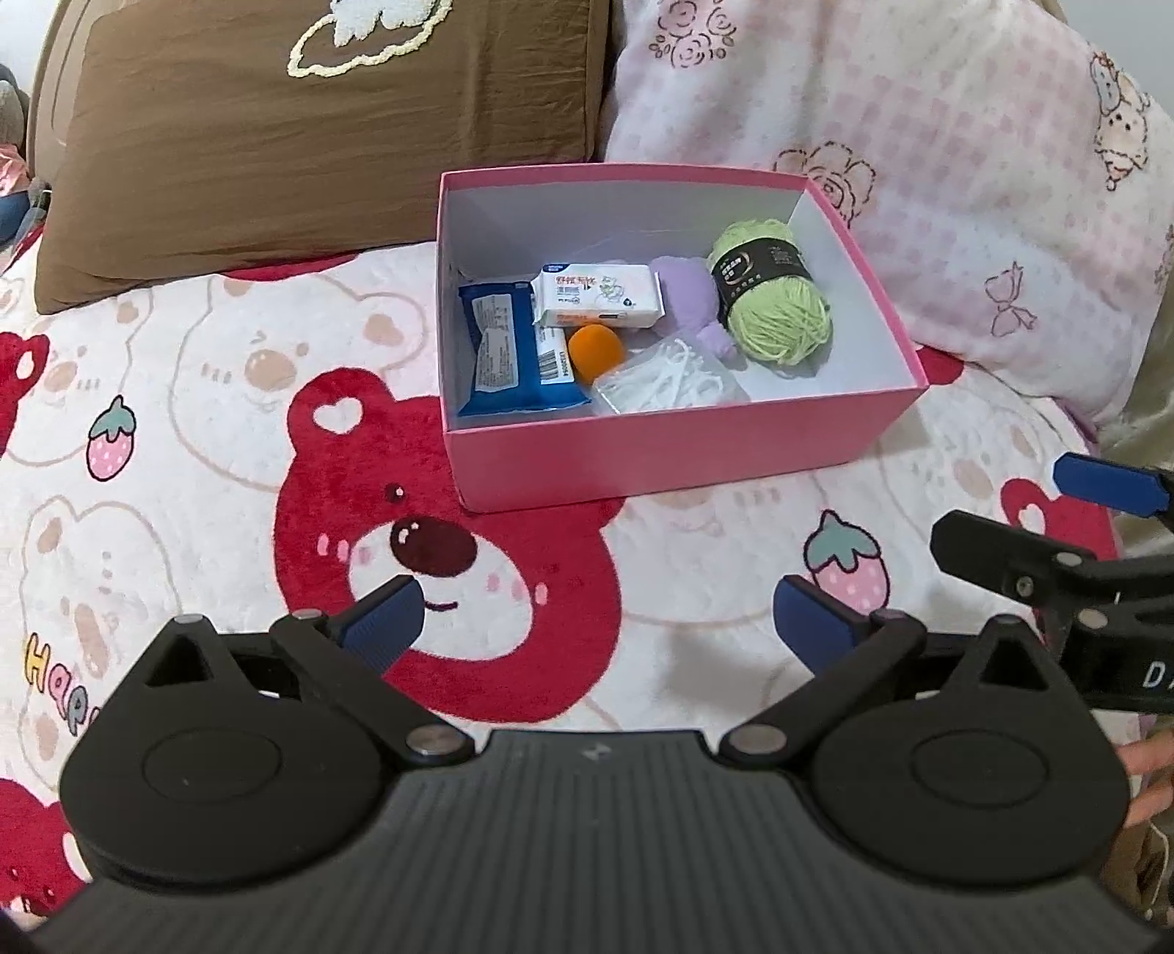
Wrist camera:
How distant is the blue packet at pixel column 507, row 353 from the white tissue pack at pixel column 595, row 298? Roughly 69 millimeters.
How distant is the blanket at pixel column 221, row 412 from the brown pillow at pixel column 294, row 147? Roughly 219 millimeters.
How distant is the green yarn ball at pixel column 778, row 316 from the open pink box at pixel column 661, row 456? Roughly 145 millimeters.
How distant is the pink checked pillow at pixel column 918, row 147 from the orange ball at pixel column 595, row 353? Roughly 326 millimeters.
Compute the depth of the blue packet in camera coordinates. Roughly 356 millimeters.
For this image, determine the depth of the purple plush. Roughly 385 millimeters.
